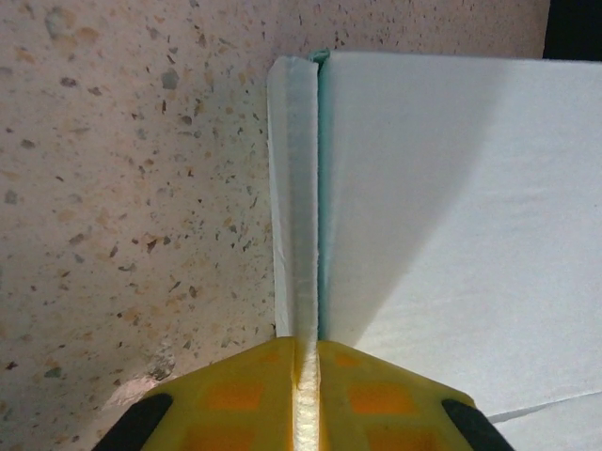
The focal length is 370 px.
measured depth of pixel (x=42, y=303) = 71mm.
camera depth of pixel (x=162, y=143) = 87mm.
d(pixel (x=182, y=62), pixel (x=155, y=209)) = 36mm.
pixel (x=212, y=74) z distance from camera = 95mm.
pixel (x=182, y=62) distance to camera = 88mm.
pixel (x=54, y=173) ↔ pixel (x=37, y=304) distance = 26mm.
